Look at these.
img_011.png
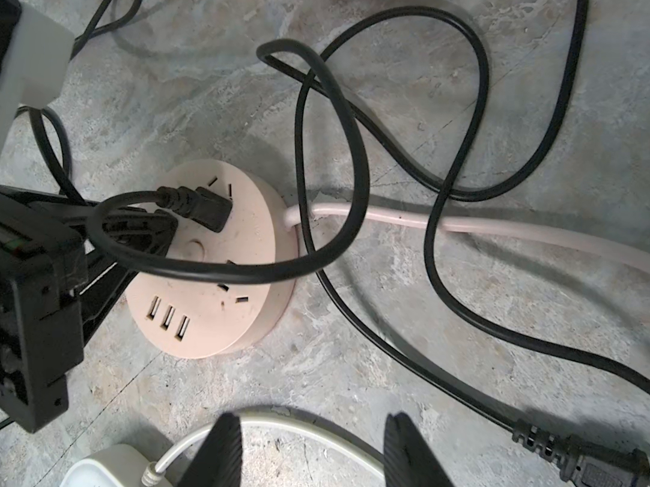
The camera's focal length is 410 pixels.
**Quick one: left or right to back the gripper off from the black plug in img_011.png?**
Right.

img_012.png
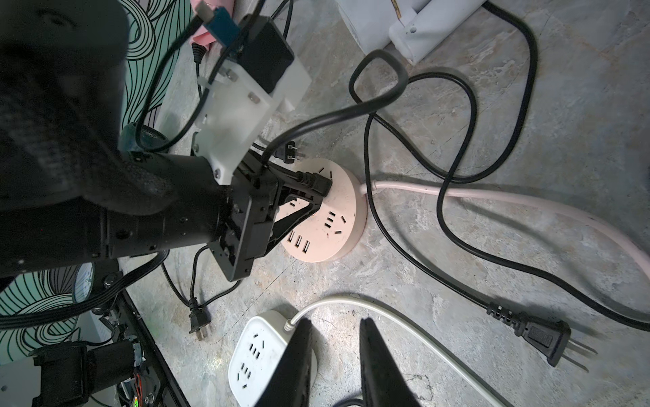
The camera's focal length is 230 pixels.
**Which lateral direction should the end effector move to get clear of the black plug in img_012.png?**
Left.

